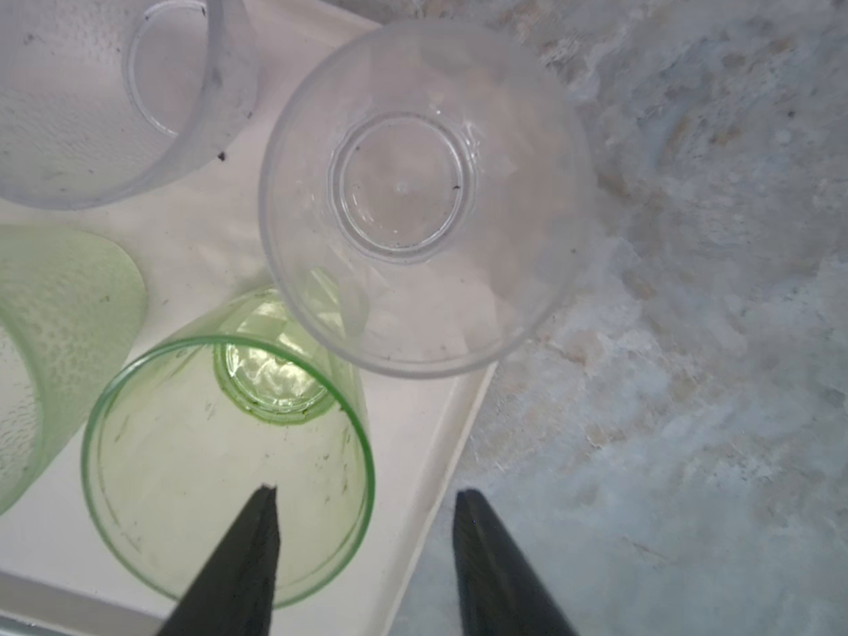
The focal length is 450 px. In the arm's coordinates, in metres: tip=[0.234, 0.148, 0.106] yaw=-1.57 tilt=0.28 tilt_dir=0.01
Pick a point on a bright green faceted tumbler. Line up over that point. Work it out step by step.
Bright green faceted tumbler: pixel (236, 409)
Spot straight below the gripper: (363, 454)
Gap right in the picture ≈ -0.051 m
Gap up in the picture ≈ -0.024 m (measured in the arm's xy plane; from this camera angle, the point appears above the landing spot)
Picture right, in the arm's axes = (cos(yaw), sin(yaw)) = (cos(-1.57), sin(-1.57)) = (0.001, -1.000)
Picture up, in the arm's axes = (-sin(yaw), cos(yaw)) = (1.000, 0.001)
Move = gap right × picture right + gap up × picture up = -0.051 × (0.001, -1.000) + (-0.024) × (1.000, 0.001) = (-0.024, 0.051) m
New position = tip + move = (0.234, 0.148) + (-0.024, 0.051) = (0.210, 0.199) m
Length of the move = √((-0.024)² + 0.051²) = 0.056 m
Lined up before moving (within 0.02 m)? 0.056 ≥ 0.02, so no
